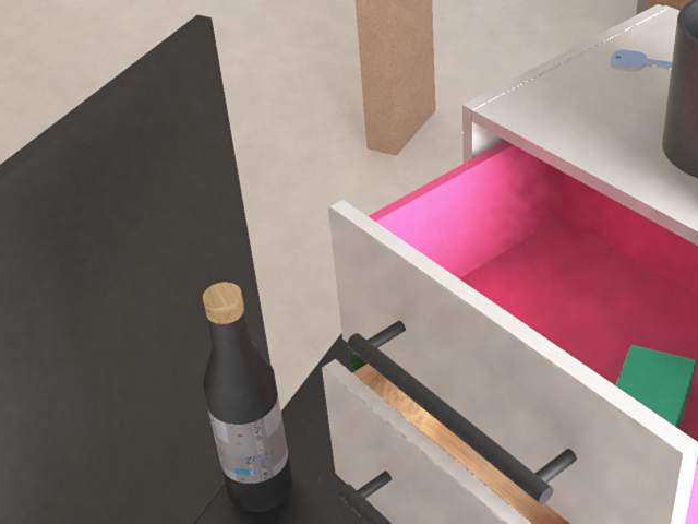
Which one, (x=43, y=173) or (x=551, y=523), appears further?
(x=43, y=173)

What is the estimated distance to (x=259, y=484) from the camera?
0.956 m

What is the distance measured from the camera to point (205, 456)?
1.487 meters

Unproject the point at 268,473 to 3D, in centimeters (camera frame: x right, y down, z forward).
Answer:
(-6.9, 18.3, 95.3)

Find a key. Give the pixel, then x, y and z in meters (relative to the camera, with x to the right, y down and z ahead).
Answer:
(635, 61), at (0.201, -0.141, 0.767)

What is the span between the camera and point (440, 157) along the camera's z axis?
8.093ft

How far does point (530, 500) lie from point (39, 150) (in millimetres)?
571

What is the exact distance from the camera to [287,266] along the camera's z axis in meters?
2.208

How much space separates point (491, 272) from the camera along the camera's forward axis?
0.799 metres

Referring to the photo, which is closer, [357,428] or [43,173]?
[357,428]

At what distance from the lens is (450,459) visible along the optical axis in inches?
26.98

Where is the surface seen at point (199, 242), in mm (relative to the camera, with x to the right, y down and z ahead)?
(-182, -23, 1337)

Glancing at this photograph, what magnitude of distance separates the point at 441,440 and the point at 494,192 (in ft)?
0.663

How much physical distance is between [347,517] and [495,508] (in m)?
0.335

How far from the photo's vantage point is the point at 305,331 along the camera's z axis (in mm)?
2056

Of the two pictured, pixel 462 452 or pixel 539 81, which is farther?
pixel 462 452

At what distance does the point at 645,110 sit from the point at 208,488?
3.203 ft

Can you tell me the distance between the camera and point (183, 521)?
1479mm

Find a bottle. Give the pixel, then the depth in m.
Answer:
[243, 407], 0.895 m
